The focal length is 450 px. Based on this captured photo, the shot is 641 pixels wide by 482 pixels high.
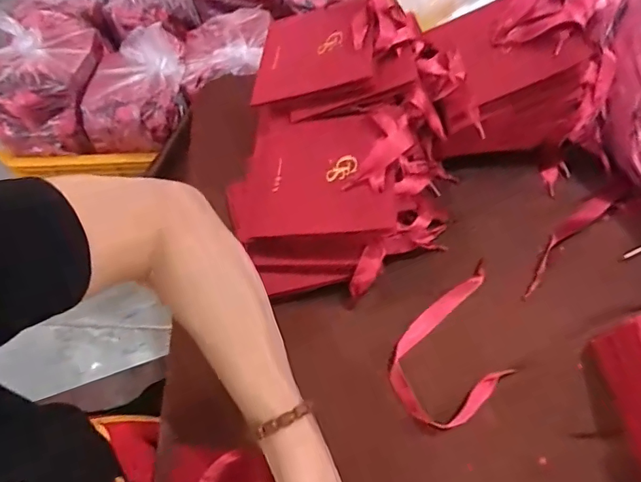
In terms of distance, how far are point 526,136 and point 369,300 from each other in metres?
0.267

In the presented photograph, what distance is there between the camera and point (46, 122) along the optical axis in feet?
2.208

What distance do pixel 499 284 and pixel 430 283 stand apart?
72 mm

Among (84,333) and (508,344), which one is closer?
(508,344)

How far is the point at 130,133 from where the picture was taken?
2.186 ft

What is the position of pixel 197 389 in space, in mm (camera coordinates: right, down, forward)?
(-125, 151, 463)

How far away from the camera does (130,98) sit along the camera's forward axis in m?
0.655

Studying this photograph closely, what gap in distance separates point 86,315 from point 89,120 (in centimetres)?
51.5

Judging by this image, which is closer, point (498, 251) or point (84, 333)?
point (498, 251)

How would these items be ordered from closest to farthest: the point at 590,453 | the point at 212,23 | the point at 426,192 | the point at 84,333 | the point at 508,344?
1. the point at 590,453
2. the point at 508,344
3. the point at 426,192
4. the point at 212,23
5. the point at 84,333

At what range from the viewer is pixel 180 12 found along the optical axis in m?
0.762

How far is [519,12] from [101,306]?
95.7cm

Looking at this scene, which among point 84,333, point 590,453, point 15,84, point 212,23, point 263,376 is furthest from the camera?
point 84,333

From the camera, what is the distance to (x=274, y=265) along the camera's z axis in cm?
45.0

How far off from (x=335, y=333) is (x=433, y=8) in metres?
0.584

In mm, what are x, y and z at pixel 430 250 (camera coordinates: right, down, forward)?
(117, 10, 488)

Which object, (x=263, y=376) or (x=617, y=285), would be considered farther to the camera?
(x=617, y=285)

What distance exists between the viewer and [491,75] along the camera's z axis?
48.5 cm

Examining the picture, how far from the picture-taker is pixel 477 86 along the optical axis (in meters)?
0.483

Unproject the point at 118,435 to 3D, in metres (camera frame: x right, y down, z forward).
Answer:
(-0.207, 0.200, 0.467)

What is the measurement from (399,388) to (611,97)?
374mm

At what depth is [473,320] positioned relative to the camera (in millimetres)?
476

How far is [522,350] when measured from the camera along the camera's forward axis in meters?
0.451
